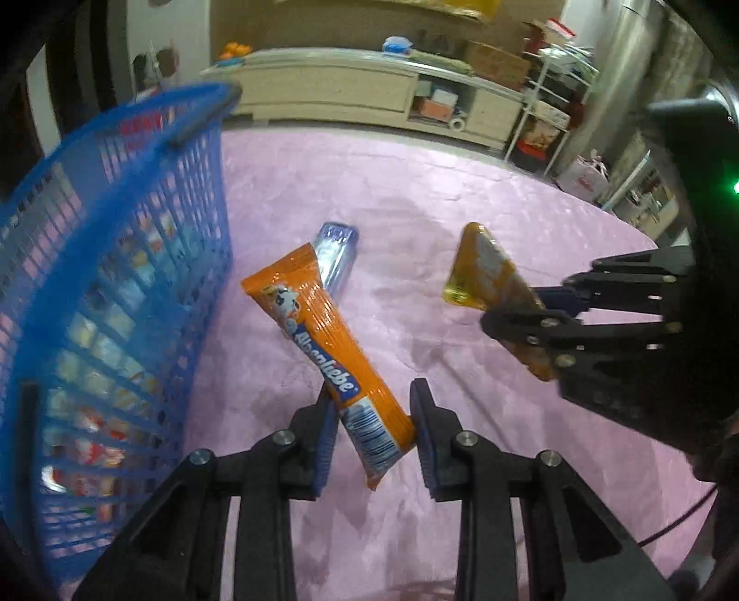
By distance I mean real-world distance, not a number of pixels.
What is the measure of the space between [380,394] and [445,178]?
0.28 meters

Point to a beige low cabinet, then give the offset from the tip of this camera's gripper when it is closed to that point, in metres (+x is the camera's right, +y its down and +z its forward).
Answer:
(347, 93), offset (-0.124, -1.083, 0.957)

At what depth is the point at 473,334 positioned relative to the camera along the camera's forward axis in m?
0.19

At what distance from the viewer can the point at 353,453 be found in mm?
142

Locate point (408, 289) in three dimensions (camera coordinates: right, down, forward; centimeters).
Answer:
(2.7, -1.4, 20.7)

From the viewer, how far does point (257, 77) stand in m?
0.96

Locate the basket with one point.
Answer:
[116, 278]

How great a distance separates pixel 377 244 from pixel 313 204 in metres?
0.07

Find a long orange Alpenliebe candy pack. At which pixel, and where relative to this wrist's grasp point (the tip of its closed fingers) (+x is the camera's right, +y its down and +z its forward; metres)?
(324, 342), offset (-0.018, -0.022, -0.025)

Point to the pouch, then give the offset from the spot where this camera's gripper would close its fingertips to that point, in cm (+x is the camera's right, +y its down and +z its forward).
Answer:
(490, 273), offset (6.8, -5.5, 2.2)

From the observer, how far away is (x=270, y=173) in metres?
0.27

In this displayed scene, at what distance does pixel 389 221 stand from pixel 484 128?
1437mm

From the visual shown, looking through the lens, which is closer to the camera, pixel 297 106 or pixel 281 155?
pixel 281 155

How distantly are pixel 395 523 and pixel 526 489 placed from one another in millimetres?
95

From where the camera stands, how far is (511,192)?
31.6 centimetres

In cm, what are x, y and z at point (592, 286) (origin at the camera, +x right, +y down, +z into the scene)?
(12.2, -1.2, 12.2)

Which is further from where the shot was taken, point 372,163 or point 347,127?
point 347,127

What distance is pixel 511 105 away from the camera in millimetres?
1057

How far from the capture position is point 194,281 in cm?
13.5

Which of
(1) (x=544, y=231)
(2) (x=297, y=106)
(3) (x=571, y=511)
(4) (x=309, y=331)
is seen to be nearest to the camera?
(3) (x=571, y=511)

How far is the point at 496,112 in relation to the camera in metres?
1.12
